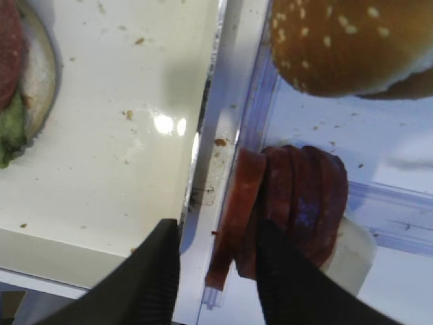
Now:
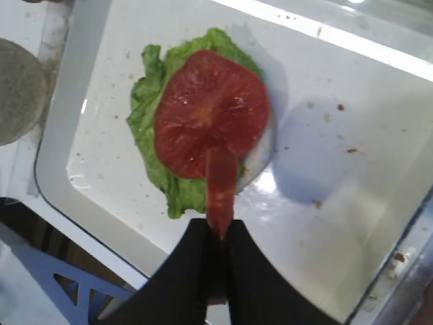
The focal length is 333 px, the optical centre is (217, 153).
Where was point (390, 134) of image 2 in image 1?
[170, 11]
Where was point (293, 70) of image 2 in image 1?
out of view
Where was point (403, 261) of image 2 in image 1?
[225, 145]
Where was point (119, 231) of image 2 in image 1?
out of view
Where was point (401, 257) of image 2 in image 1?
[222, 142]
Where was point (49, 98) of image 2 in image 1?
out of view
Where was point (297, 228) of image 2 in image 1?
[118, 147]
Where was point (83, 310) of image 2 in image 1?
out of view
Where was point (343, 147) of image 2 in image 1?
[129, 41]
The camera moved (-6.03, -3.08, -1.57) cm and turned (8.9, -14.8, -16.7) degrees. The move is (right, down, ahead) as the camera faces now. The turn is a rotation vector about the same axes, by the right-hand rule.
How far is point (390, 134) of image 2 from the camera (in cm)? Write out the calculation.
Match in image 1: (170, 11)
Lens distortion: small
Without the rotation = (170, 11) rotated by (-8.9, 14.8, 16.7) degrees = (290, 72)
Parallax in x = 290 - 390 = -100 px
Pixels from centre = 290 - 217 = 73 px
Depth = (focal length × move right - pixels from centre × move ahead) / parallax = (333 × (-6.03) - 73 × (-1.57)) / (-100) = (-2007.99 - (-114.61)) / (-100) = -1893.38 / (-100) = 18.9 cm
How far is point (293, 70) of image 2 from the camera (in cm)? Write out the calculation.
Match in image 1: out of view, so can't triangulate
Depth by eye ≈ 20.8 cm
